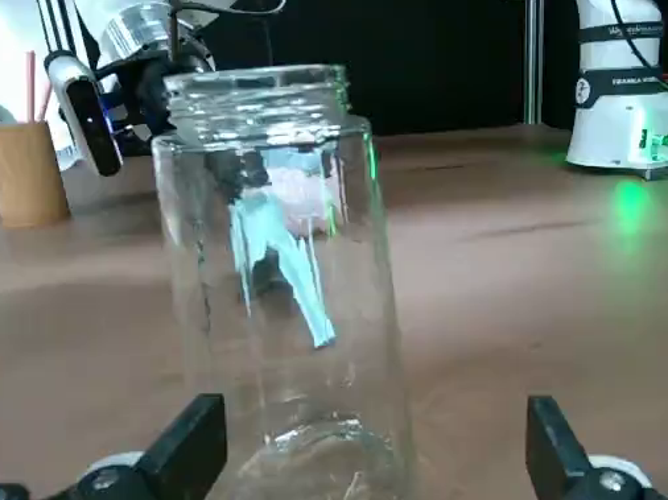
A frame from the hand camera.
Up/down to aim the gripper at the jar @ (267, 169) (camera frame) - Up.
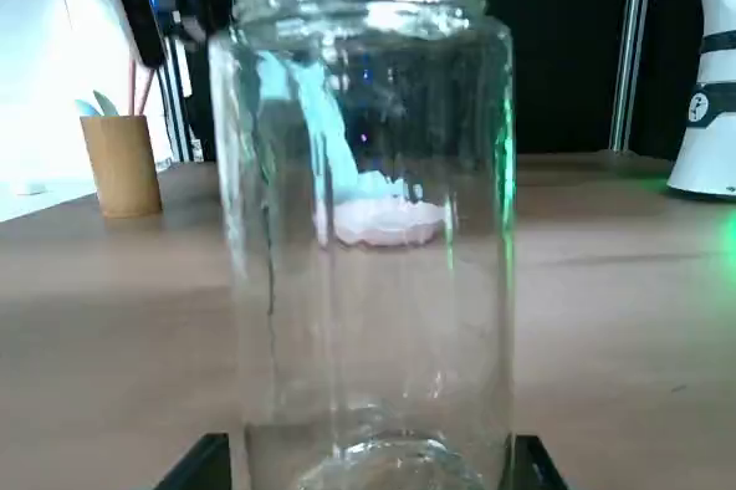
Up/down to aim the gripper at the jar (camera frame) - Up.
